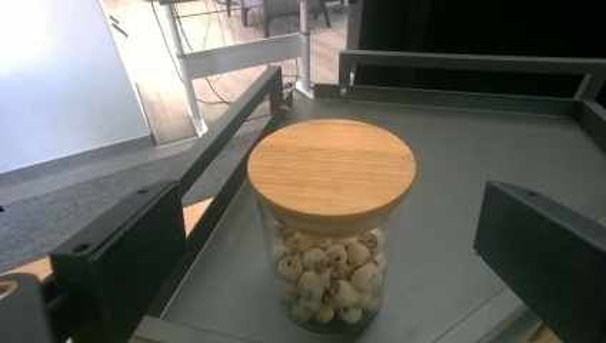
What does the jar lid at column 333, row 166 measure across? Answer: 6.1 cm
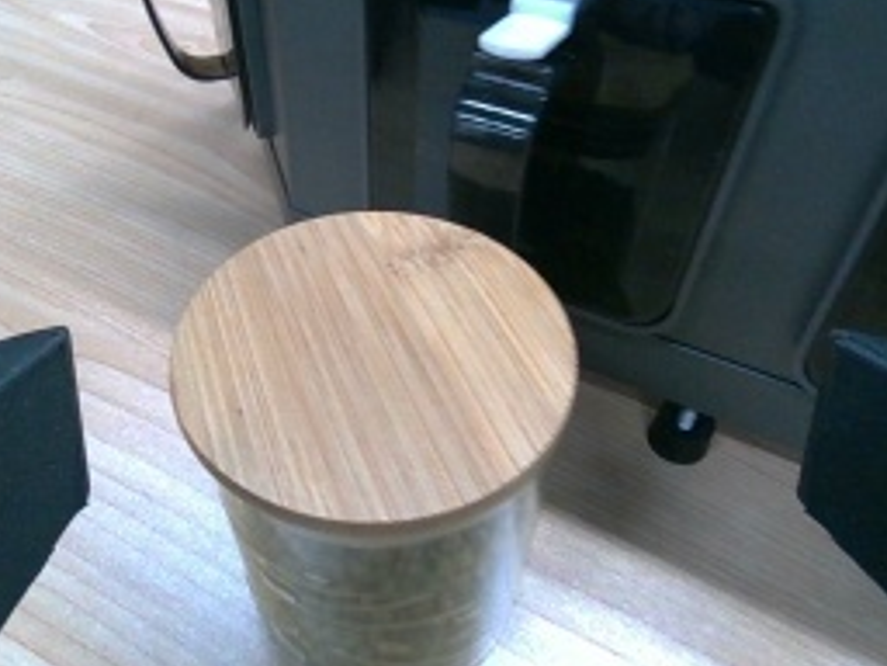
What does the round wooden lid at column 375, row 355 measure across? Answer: 6.5 cm
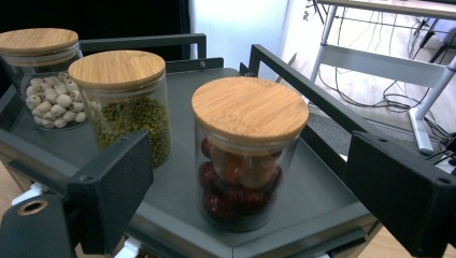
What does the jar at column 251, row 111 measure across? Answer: 5.7 cm
